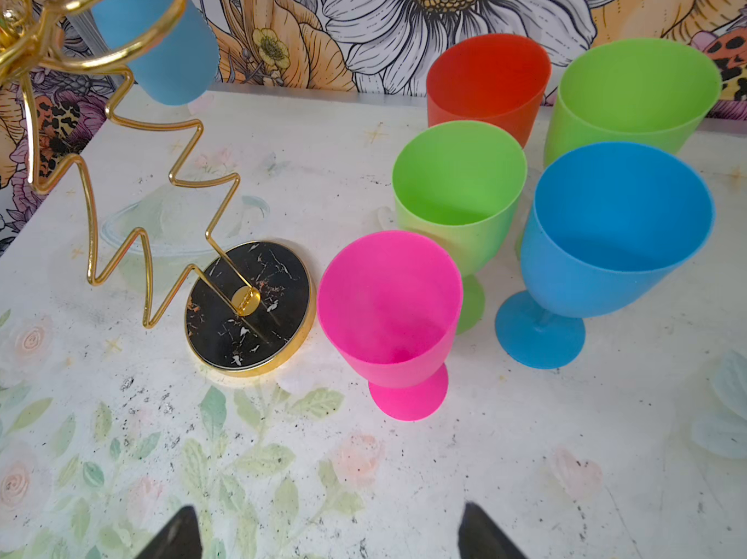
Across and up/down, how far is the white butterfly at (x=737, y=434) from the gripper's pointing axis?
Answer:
315 millimeters to the right, 113 millimeters down.
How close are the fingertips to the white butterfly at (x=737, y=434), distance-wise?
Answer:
366 millimeters.
